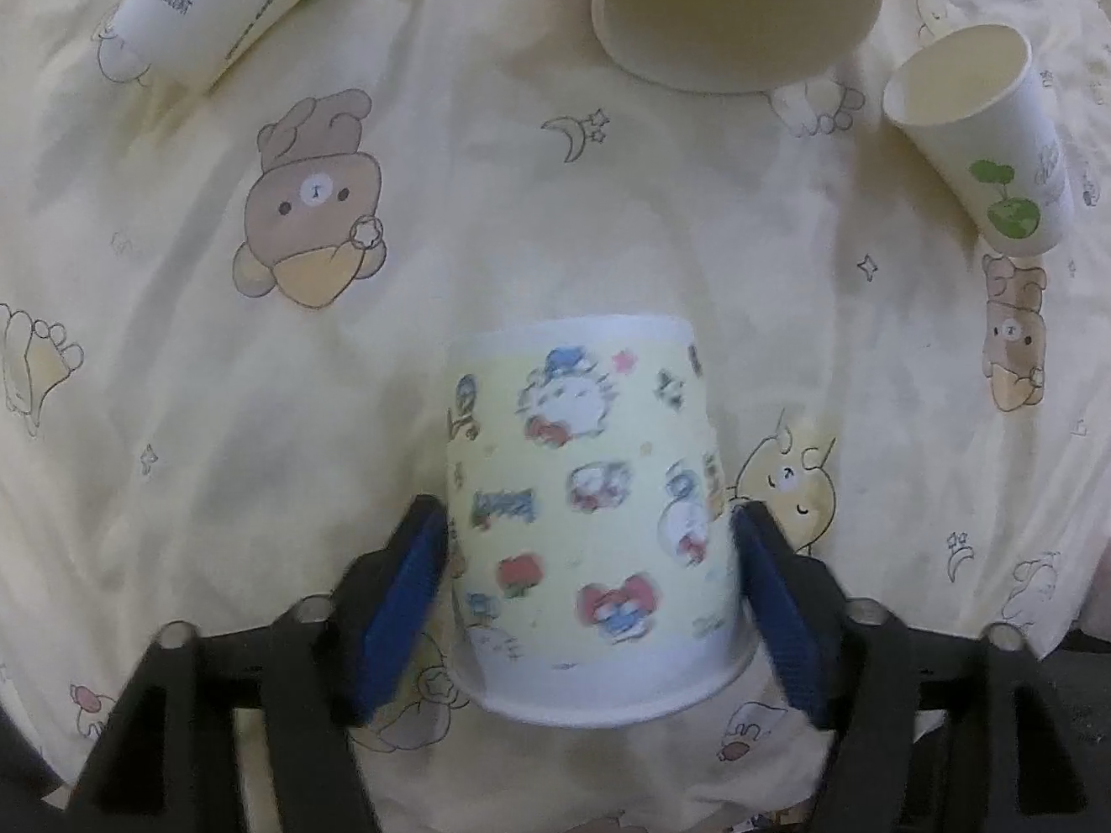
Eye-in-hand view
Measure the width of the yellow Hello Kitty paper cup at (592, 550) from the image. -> 5.4 cm.
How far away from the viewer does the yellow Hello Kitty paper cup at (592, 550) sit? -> 8.3 cm.
